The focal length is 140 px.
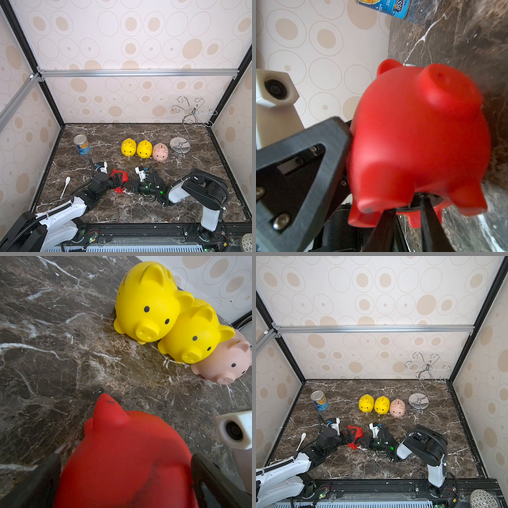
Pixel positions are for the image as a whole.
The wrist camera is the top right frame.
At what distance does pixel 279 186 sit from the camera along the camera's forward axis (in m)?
0.102

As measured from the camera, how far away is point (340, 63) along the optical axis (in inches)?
22.00

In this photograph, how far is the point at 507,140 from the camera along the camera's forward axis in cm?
8.2

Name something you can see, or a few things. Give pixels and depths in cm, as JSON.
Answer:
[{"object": "black plug", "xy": [435, 199], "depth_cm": 8.6}]

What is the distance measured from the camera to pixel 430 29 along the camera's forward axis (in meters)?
0.200

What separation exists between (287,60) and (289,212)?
1.848ft

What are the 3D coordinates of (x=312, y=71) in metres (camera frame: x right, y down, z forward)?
(-0.235, -0.179, 0.551)

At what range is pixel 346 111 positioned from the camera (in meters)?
0.593

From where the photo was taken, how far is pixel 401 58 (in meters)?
0.343

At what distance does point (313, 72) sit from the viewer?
55.2cm

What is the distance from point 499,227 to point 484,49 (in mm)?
129

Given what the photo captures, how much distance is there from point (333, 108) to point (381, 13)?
0.384m

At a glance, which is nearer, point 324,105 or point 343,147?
point 343,147

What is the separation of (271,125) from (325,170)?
8.9 centimetres

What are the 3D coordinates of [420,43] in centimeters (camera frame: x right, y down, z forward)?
(6.7, -13.3, 23.5)

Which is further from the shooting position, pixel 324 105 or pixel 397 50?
pixel 324 105

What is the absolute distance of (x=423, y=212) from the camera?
0.076 meters
